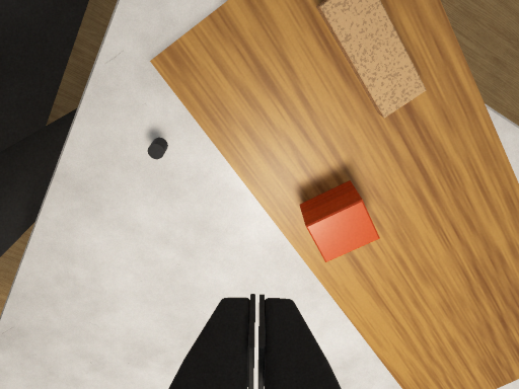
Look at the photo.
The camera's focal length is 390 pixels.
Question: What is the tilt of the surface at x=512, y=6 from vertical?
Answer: 90 deg

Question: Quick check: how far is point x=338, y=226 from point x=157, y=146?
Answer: 169 millimeters

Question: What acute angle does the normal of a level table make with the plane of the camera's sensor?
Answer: 65 deg

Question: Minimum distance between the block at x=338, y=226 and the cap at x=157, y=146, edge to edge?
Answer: 134 millimeters

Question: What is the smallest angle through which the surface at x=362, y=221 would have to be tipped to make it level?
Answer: 0 deg

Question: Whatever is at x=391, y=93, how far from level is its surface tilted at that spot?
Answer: 0 deg

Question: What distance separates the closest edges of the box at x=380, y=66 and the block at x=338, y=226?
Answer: 65 millimeters

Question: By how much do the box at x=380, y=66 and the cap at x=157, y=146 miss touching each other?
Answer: 166 millimeters

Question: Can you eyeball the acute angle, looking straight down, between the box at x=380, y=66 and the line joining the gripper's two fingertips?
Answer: 54 deg

